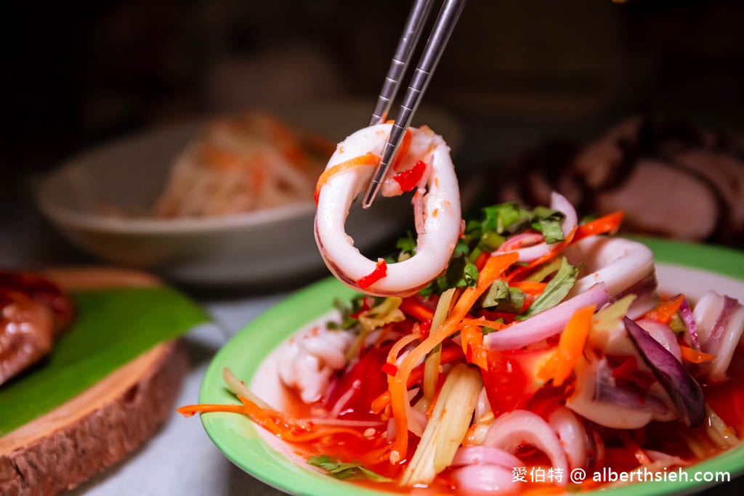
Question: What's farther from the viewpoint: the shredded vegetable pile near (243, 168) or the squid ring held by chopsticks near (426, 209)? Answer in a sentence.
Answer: The shredded vegetable pile is the farther one.

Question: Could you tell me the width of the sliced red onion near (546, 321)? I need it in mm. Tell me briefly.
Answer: Maybe 7mm.

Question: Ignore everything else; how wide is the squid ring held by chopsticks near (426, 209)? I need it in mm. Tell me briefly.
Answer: Around 43mm, I'd say.

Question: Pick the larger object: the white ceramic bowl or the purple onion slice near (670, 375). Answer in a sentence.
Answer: bigger is the white ceramic bowl

